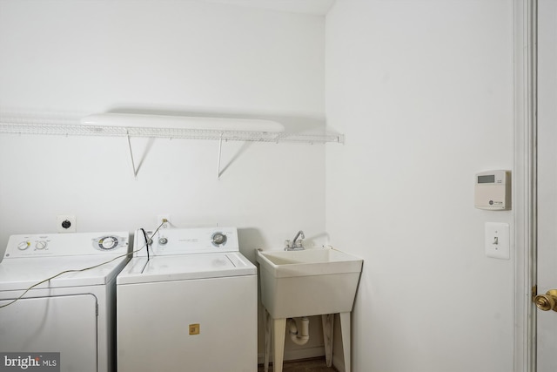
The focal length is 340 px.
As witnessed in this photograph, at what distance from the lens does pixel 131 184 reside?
2.33 metres

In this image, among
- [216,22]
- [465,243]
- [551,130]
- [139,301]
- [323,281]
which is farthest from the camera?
[216,22]

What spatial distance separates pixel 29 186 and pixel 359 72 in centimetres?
227

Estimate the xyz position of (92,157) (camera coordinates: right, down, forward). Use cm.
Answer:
(-126, -19, 227)

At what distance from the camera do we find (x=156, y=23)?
238cm

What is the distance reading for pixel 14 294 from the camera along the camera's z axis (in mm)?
1550

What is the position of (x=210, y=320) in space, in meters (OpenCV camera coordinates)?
(-0.36, 0.70, 1.76)

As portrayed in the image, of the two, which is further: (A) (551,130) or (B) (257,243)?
(B) (257,243)

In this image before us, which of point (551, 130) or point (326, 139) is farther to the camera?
point (326, 139)

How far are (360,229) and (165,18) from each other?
2.00 m

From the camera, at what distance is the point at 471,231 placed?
129cm

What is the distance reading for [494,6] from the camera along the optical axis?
1.19 metres

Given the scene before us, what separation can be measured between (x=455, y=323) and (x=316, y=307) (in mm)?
917

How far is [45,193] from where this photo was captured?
2203 millimetres

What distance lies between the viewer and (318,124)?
2.69 metres

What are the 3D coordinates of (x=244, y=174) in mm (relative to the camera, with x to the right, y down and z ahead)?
(-253, -85, 2531)

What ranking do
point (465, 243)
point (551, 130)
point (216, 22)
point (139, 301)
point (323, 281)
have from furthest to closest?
point (216, 22)
point (323, 281)
point (139, 301)
point (465, 243)
point (551, 130)

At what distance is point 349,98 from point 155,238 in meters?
1.61

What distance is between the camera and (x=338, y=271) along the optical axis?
82.3 inches

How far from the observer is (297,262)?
249 centimetres

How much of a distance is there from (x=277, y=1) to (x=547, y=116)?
202 cm

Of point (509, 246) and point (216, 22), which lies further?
point (216, 22)

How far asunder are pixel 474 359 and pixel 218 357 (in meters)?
1.20
